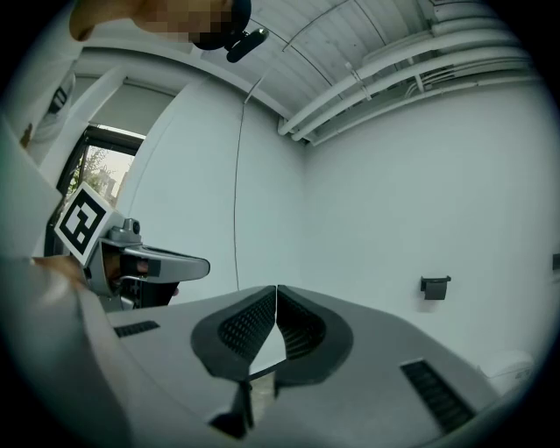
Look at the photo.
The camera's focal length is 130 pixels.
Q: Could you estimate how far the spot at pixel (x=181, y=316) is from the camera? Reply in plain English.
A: Measured from the camera, the spot at pixel (x=181, y=316) is 4.8 centimetres away.
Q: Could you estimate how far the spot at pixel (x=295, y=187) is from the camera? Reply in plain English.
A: Measured from the camera, the spot at pixel (x=295, y=187) is 148.9 centimetres away.
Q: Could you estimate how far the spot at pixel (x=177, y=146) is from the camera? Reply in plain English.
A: Measured from the camera, the spot at pixel (x=177, y=146) is 71.4 centimetres away.
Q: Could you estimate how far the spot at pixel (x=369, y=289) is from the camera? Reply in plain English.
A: Measured from the camera, the spot at pixel (x=369, y=289) is 82.7 centimetres away.
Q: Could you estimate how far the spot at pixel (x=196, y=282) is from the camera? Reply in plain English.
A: Measured from the camera, the spot at pixel (x=196, y=282) is 72.2 centimetres away.
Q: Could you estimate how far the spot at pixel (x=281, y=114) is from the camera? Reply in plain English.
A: Measured from the camera, the spot at pixel (x=281, y=114) is 130.4 centimetres away.
